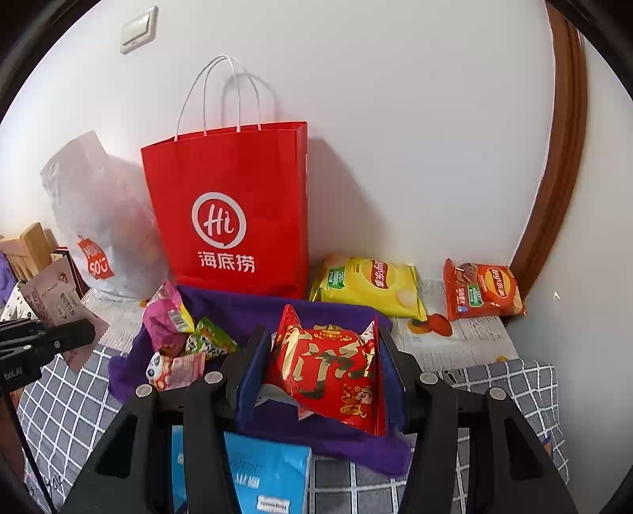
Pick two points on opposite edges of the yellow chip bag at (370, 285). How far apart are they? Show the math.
Actual size ≈ 16.4 cm
Opposite edges: (318, 277), (416, 293)
Size in pixels = √((416 - 318)² + (293 - 277)²) = 99 px
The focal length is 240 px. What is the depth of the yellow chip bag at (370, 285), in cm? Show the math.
Depth = focal length · actual size / size in pixels = 240 · 16.4 / 99 = 39.8 cm
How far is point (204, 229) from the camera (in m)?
0.307
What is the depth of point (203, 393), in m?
0.065
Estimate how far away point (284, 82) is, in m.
0.273
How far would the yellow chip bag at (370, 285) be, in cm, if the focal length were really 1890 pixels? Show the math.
Depth = focal length · actual size / size in pixels = 1890 · 16.4 / 99 = 313.1 cm
